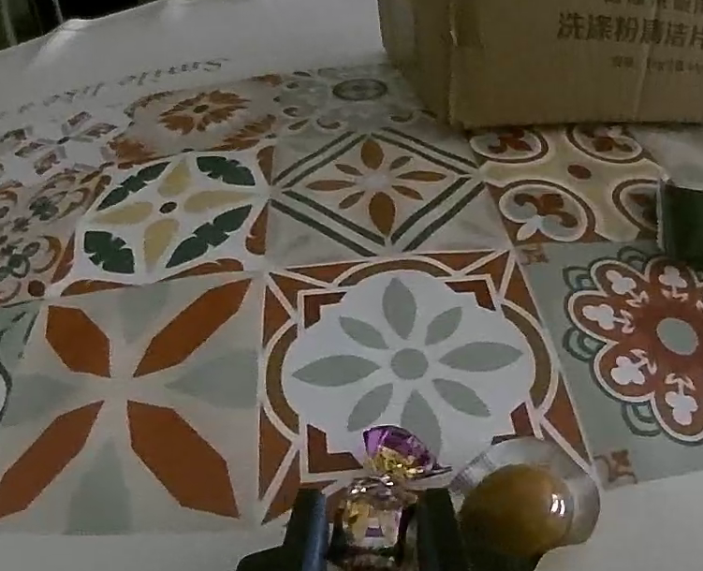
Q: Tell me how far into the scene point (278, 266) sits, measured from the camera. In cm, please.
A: 20.6 cm
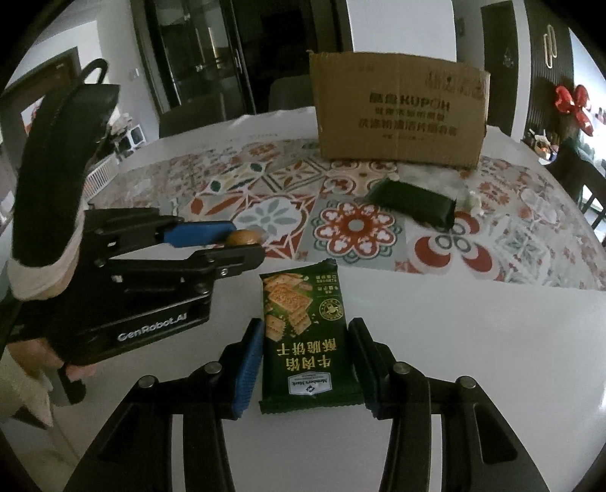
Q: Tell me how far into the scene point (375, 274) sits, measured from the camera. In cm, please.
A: 17.0 cm
